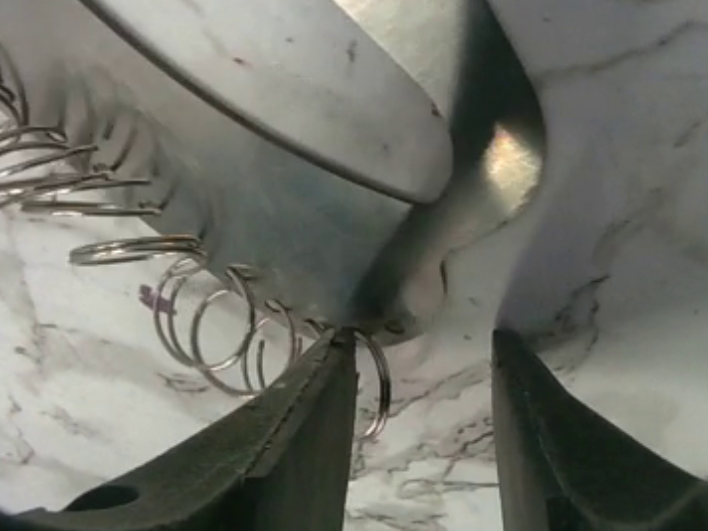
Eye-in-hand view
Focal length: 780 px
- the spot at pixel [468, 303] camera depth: 6 inches
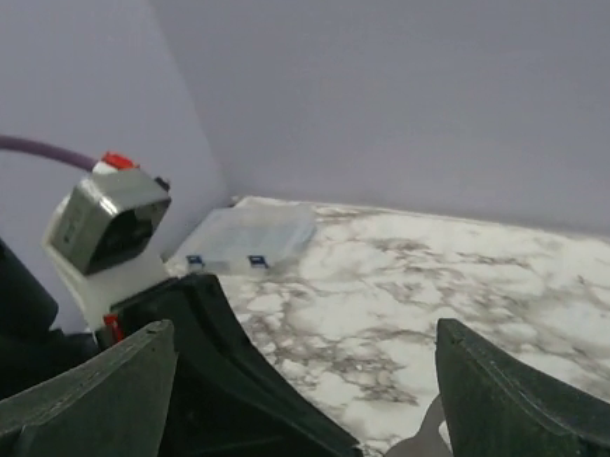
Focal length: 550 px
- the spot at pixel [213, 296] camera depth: 11 inches
